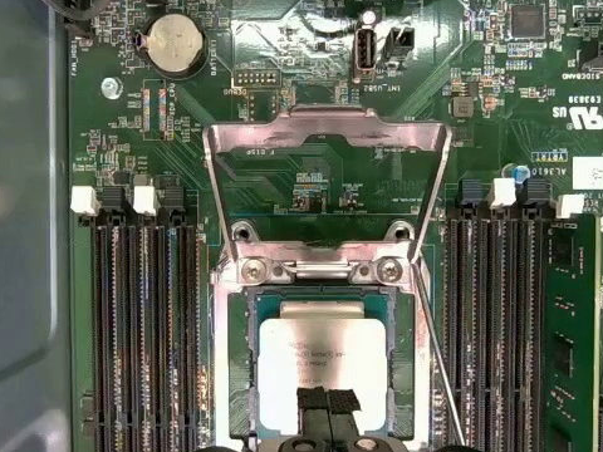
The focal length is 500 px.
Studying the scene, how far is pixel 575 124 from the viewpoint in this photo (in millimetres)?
172

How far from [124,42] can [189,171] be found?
52 millimetres

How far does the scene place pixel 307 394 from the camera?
0.151 metres

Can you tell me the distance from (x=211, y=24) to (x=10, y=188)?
0.282 ft

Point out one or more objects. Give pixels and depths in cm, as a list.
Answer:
- green module [567, 335]: 15.6 cm
- cpu cover [273, 132]: 12.1 cm

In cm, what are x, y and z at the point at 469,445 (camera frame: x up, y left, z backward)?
(-7.7, -5.9, -17.5)

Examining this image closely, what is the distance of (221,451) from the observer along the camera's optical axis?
0.352 feet

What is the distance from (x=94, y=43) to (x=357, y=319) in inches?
5.27

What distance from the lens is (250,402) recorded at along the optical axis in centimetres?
17.6

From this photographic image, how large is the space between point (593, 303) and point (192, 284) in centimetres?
12.6

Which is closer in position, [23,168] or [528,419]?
[23,168]

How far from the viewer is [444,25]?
0.171 metres

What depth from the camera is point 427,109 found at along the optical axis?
173mm

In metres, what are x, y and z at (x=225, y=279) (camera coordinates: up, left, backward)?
(-0.019, 0.026, -0.174)

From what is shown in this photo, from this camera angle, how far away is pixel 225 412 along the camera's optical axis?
0.582ft

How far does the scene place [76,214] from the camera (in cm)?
17.4

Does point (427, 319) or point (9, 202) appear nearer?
point (9, 202)

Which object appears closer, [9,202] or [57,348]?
[9,202]
